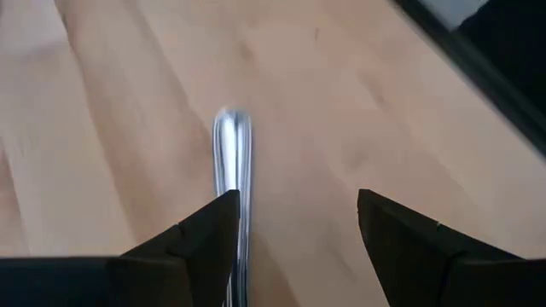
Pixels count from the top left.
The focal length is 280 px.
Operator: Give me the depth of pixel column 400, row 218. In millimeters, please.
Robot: ~75 mm
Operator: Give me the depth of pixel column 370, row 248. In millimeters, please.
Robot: ~93 mm
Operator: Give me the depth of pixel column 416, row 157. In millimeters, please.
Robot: ~128 mm
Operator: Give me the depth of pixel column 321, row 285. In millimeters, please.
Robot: ~107 mm
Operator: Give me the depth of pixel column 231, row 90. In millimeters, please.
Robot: ~134 mm
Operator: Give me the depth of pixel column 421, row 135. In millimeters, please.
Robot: ~132 mm
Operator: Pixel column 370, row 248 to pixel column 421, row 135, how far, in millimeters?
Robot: ~69 mm
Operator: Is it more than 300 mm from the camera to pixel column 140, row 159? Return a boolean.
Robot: False
